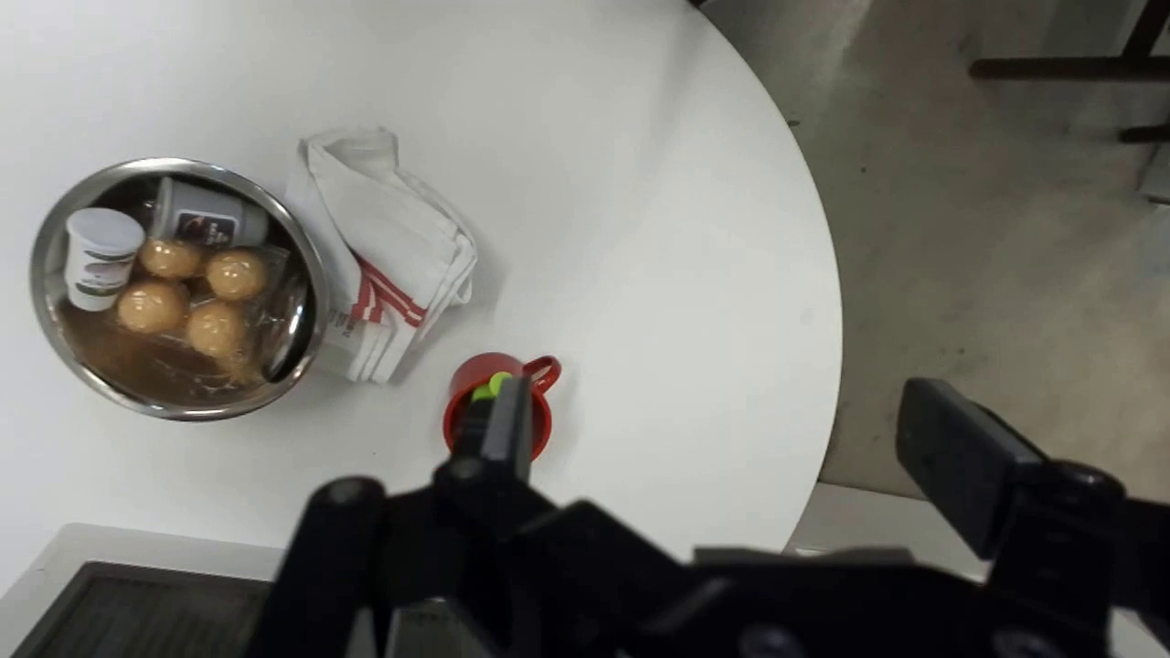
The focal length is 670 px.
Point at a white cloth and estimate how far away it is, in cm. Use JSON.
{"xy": [384, 227], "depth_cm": 52.4}
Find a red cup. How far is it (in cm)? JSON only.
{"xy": [485, 364], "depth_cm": 62.2}
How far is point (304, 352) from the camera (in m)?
0.517
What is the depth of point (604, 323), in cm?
64.8
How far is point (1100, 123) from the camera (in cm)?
141.7
